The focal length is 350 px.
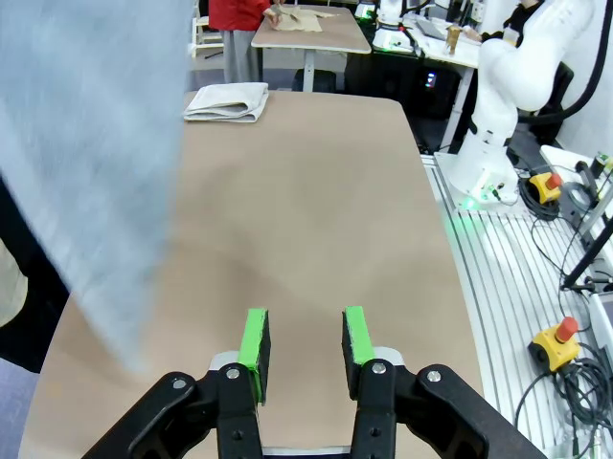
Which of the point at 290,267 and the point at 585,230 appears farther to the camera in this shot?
the point at 585,230

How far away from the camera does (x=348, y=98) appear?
88.4cm

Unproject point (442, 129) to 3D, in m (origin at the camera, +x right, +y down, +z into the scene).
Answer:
(1.136, -0.864, 2.622)

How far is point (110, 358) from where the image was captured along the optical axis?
389 mm

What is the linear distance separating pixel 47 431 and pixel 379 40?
1.986 meters

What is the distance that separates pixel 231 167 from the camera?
0.661 meters

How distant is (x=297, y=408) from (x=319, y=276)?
0.634ft

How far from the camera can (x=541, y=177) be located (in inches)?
33.12

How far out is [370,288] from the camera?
0.488 m

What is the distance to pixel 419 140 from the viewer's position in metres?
2.433

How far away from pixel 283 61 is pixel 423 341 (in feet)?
10.895

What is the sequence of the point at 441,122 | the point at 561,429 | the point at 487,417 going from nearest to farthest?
the point at 487,417
the point at 561,429
the point at 441,122

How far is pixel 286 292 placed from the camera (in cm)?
47.7

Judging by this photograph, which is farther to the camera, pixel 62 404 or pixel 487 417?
pixel 62 404

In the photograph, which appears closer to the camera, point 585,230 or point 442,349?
point 442,349

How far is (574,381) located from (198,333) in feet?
2.211

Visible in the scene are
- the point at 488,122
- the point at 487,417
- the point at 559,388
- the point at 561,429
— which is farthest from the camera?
the point at 488,122

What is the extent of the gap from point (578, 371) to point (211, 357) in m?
0.686

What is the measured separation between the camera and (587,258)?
538mm

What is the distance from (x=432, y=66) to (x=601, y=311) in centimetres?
234.7

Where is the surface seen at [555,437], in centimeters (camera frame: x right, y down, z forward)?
(45.6, 37.0, 43.4)

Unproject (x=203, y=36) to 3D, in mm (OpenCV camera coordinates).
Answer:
(-1166, -2287, 3461)

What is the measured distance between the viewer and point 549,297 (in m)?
0.648
